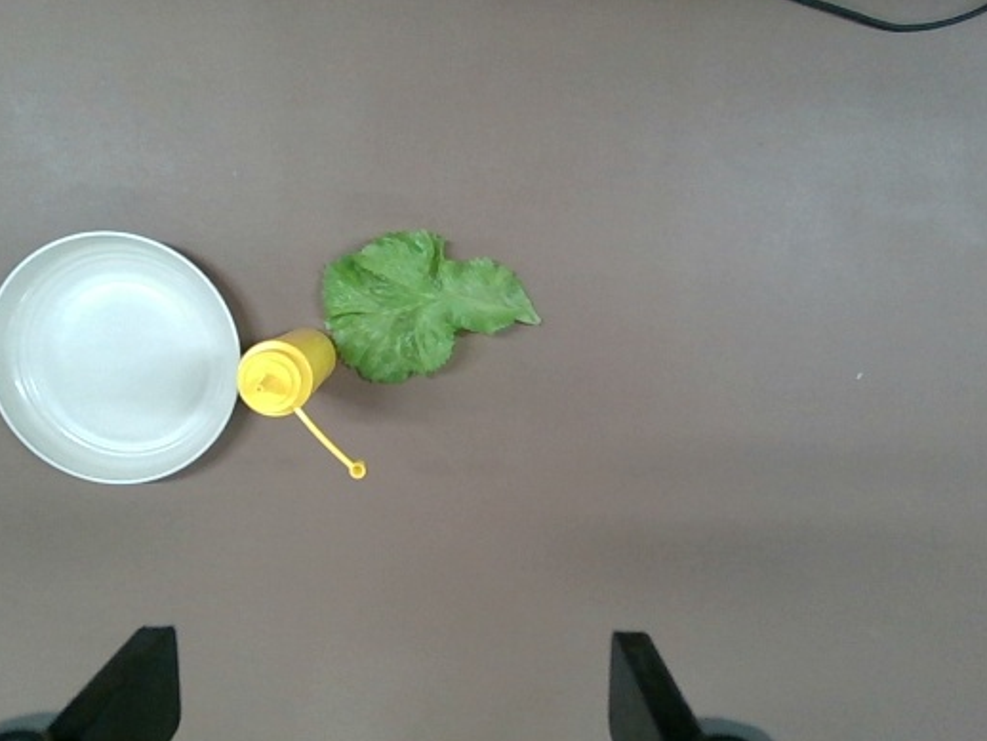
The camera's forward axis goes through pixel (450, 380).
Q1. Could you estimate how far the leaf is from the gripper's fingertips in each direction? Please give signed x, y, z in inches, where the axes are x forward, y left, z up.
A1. (16.5, 1.2, 4.8)

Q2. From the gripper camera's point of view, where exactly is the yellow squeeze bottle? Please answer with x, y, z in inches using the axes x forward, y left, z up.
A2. (17.7, 4.0, 0.3)

